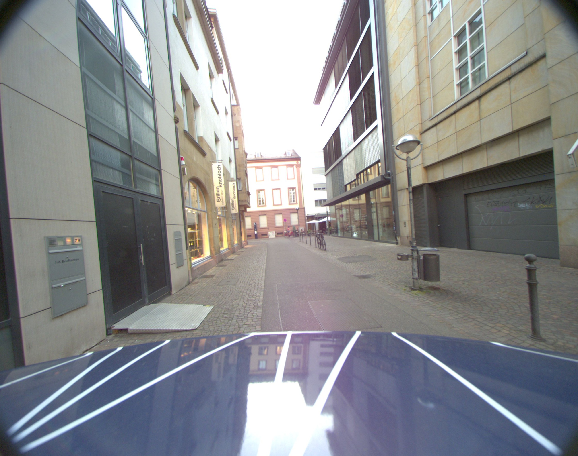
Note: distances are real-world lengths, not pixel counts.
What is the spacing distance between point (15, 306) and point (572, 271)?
10069mm

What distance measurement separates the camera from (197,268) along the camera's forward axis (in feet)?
25.2

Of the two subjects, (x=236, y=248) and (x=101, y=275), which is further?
(x=236, y=248)

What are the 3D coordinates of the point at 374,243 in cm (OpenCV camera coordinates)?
(589, 96, 1425)

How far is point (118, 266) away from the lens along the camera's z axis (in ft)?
11.1

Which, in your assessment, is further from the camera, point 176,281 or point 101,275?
point 176,281

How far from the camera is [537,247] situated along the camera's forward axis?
20.4 ft

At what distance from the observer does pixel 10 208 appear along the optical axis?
207 centimetres

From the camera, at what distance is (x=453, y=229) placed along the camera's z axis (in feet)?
29.0

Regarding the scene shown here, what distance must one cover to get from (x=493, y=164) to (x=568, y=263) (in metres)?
3.45

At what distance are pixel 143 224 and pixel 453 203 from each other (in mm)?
11197

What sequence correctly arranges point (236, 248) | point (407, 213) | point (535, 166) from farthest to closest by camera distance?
point (236, 248) > point (407, 213) > point (535, 166)

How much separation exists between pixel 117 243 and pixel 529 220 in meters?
10.8

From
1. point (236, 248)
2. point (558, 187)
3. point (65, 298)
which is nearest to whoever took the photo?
point (65, 298)

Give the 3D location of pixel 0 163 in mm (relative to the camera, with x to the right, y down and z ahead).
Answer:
(-2908, -668, 2035)

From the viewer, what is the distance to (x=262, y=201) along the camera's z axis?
3536cm

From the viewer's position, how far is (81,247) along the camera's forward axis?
281 cm

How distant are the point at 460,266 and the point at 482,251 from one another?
84.3 inches

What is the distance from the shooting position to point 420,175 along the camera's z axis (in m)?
9.62

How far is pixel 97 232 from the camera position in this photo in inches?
123

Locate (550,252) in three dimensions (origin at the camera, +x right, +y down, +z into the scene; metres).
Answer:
(7.61, 0.64, 5.92)

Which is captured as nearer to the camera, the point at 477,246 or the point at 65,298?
the point at 65,298

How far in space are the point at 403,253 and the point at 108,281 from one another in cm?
1093
